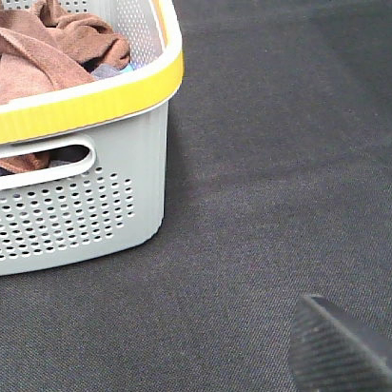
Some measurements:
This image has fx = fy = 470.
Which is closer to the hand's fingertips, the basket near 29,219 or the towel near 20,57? basket
